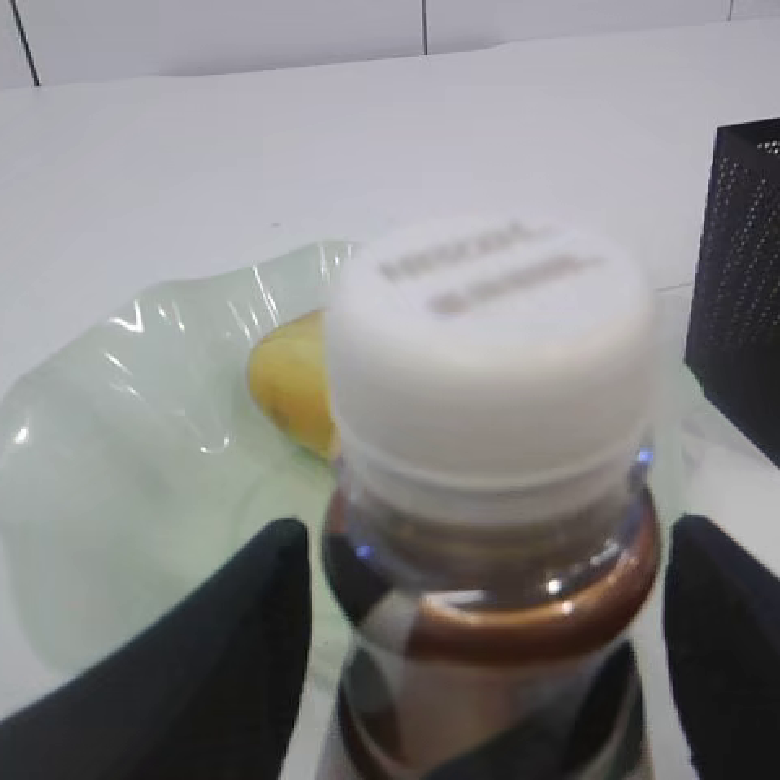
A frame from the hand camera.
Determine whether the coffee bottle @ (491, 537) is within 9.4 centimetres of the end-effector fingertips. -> Yep
